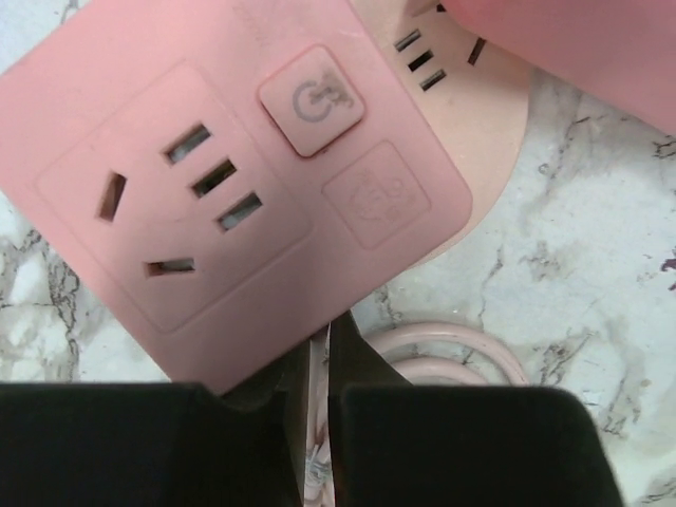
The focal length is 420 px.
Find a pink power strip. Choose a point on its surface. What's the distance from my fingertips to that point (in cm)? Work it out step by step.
Where the fingertips would meet: pixel (322, 311), depth ≈ 14.9 cm
Pink power strip: pixel (228, 163), depth ≈ 6.2 cm
Ahead = object depth − fingertip depth = 6.2 − 14.9 = -8.7 cm
Right of the fingertips ≈ -1.0 cm
Down from the fingertips ≈ -3.3 cm
Straight-line distance = √(ahead² + right² + down²) = √((-8.7)² + (-1.0)² + (-3.3)²) = 9.4 cm
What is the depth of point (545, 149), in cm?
15.1
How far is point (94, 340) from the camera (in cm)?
16.8
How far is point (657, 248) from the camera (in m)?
0.16
